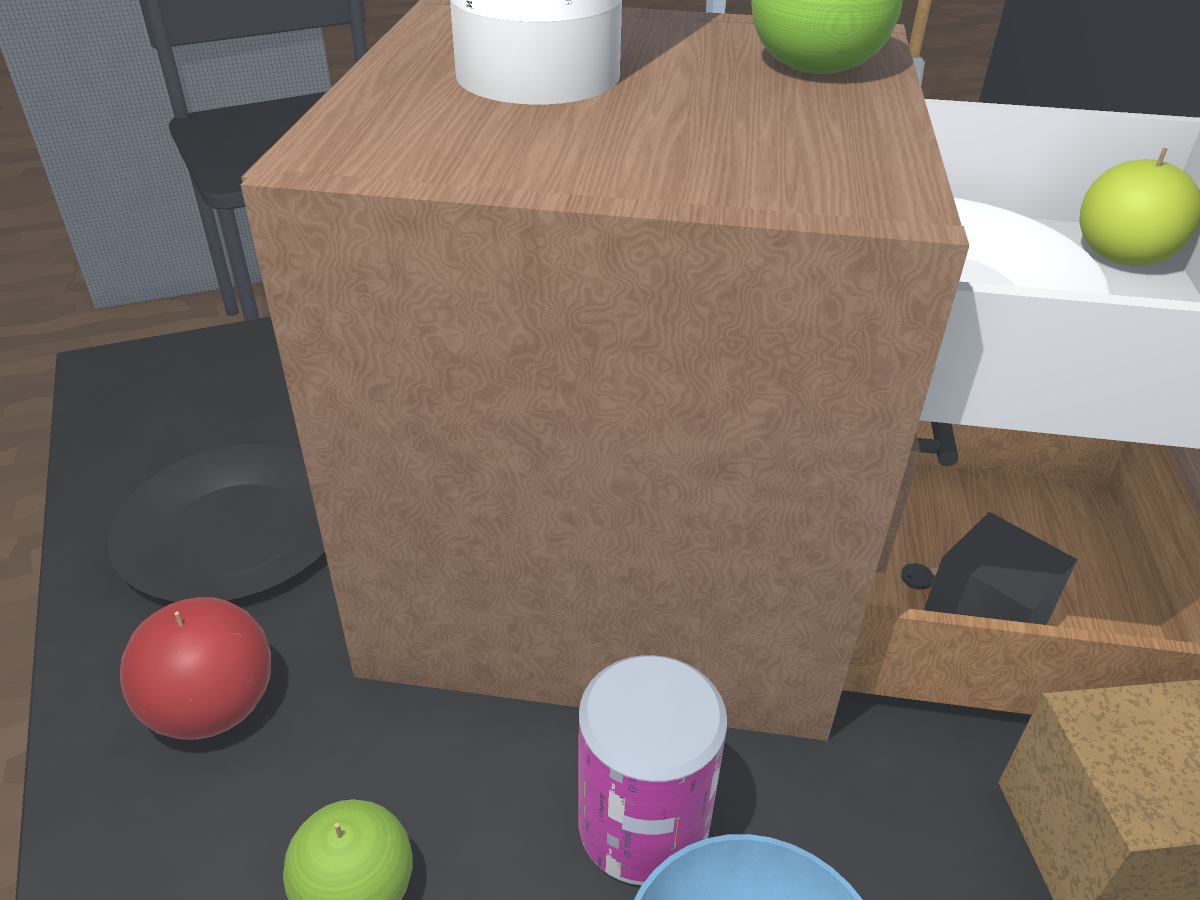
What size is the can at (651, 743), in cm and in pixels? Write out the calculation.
True size ≈ 11.5 cm
Opposite edges: (650, 873), (653, 655)
Size in the image = sqrt((653 - 650)^2 + (873 - 655)^2) = 218 px
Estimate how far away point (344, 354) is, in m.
0.47
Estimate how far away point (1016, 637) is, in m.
0.56
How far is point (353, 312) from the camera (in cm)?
45.2
